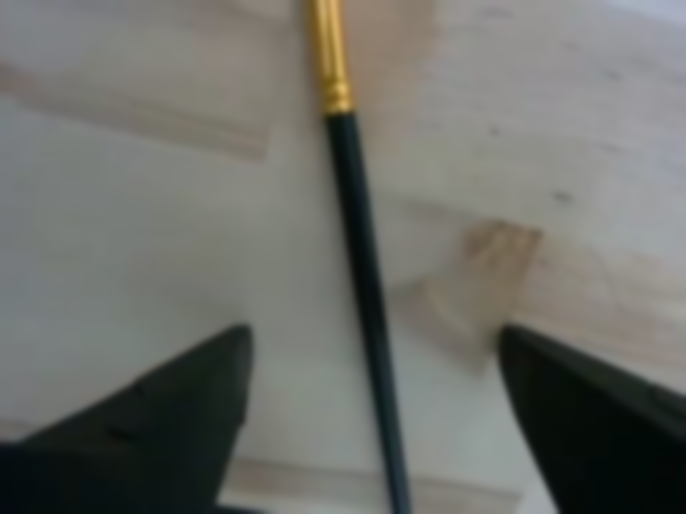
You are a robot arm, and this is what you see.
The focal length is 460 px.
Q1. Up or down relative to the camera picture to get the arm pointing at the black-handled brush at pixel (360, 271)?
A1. Up

